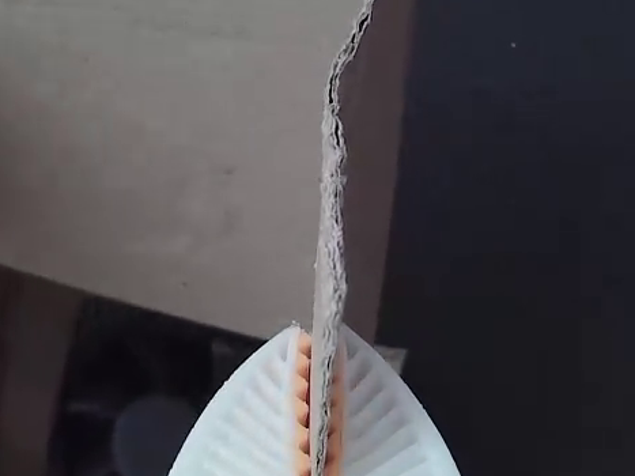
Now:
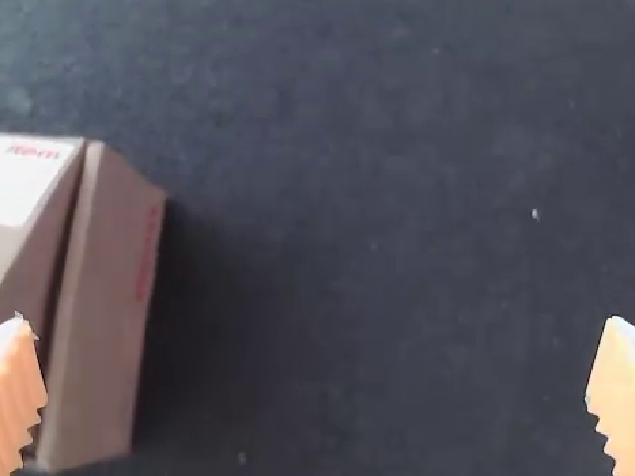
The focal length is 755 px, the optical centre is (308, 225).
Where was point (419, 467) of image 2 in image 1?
out of view
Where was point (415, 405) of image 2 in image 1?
out of view
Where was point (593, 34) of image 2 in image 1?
out of view
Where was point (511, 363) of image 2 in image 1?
out of view
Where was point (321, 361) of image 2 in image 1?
out of view
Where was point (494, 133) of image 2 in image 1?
out of view
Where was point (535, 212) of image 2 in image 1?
out of view
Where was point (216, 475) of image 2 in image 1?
out of view
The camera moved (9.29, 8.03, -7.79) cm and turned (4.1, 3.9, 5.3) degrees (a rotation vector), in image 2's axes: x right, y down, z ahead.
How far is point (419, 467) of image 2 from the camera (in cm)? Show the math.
Match in image 1: out of view, so can't triangulate
Depth ≈ 31.6 cm
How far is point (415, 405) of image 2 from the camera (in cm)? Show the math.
Match in image 1: out of view, so can't triangulate
Depth ≈ 32.3 cm
